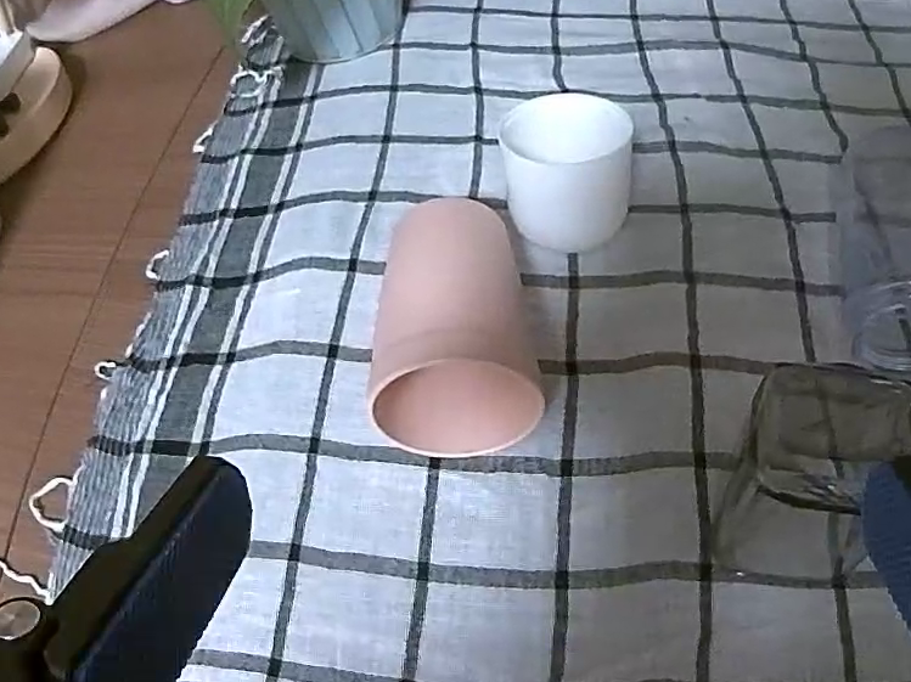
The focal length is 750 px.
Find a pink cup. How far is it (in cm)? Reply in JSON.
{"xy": [487, 388], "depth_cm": 32.4}
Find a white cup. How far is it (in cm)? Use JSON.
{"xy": [540, 141], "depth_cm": 40.1}
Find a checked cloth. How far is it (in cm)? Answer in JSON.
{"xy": [493, 640], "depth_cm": 27.9}
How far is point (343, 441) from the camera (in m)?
0.340
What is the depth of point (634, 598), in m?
0.289
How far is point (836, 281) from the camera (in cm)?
39.0
